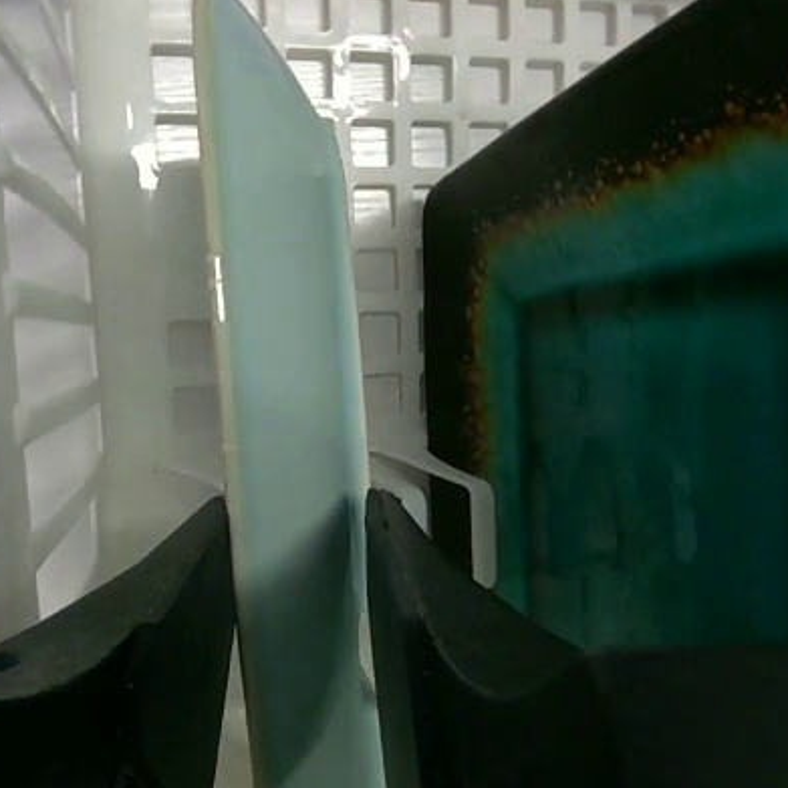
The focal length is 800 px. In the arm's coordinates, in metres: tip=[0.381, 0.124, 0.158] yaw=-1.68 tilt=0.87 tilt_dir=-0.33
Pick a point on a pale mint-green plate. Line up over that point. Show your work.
Pale mint-green plate: pixel (277, 323)
Where the gripper would land: (302, 511)
Error right in the image ≈ -0.005 m
Error up in the image ≈ 0.035 m
Image right, in the arm's axes = (cos(yaw), sin(yaw)) = (cos(-1.68), sin(-1.68)) = (-0.109, -0.994)
Image up, in the arm's axes = (-sin(yaw), cos(yaw)) = (0.994, -0.109)
Move = error right * image right + error up * image up = -0.005 * (-0.109, -0.994) + 0.035 * (0.994, -0.109) = (0.035, 0.001) m
Goal = tip + move = (0.381, 0.124) + (0.035, 0.001) = (0.416, 0.125) m
Distance to move = sqrt(0.035^2 + 0.001^2) = 0.035 m
Already lined up (within 0.02 m)? 0.035 >= 0.02, so no
